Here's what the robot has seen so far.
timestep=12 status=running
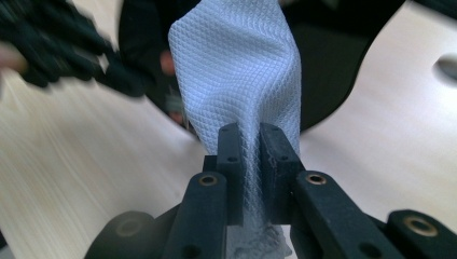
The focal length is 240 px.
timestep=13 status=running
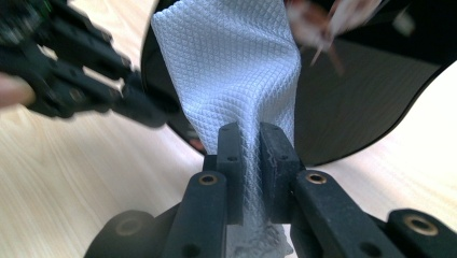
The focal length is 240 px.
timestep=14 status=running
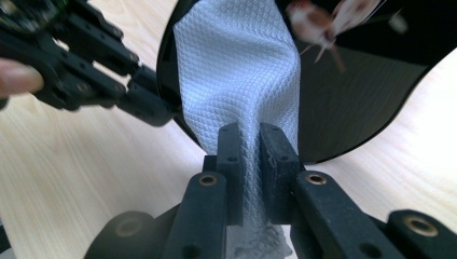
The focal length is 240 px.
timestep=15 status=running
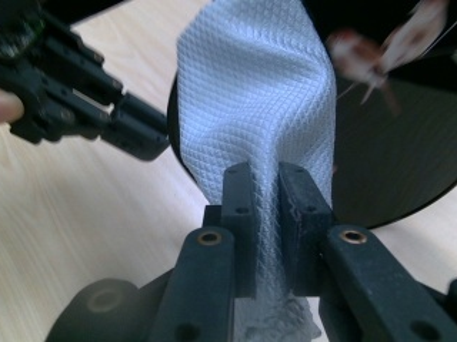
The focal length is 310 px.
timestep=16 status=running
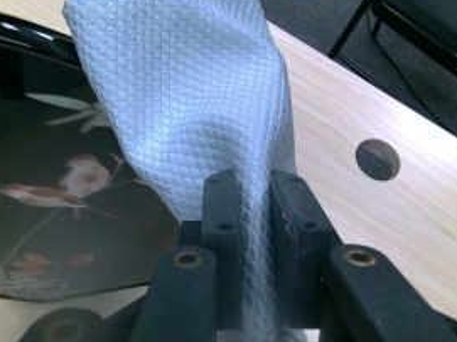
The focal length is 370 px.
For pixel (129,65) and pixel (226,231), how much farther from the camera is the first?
~3.7 cm

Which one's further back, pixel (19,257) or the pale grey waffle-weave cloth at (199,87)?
pixel (19,257)

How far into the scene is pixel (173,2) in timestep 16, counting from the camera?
~11.3 cm

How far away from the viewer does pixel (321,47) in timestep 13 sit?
~13.6 cm

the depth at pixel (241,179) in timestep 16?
~9.5 cm

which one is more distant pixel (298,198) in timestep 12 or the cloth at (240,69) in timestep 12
the cloth at (240,69) in timestep 12

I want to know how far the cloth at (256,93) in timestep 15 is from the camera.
~11.1 cm

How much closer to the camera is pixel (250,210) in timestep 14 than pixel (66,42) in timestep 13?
6.0 cm

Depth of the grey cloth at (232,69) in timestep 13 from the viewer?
~11.6 cm

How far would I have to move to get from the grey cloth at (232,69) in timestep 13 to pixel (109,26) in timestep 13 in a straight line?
~31.8 cm

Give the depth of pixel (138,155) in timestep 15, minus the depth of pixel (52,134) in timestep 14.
-7.1 cm

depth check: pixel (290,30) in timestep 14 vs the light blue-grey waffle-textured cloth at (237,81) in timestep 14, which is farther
pixel (290,30) in timestep 14

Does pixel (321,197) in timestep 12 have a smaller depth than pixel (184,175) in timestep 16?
yes

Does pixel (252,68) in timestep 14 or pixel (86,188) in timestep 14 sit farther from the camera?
pixel (86,188) in timestep 14

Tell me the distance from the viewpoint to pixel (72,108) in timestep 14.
~13.9 cm

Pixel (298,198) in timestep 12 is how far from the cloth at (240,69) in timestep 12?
~6.9 cm

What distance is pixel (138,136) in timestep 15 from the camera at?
~19.5 cm

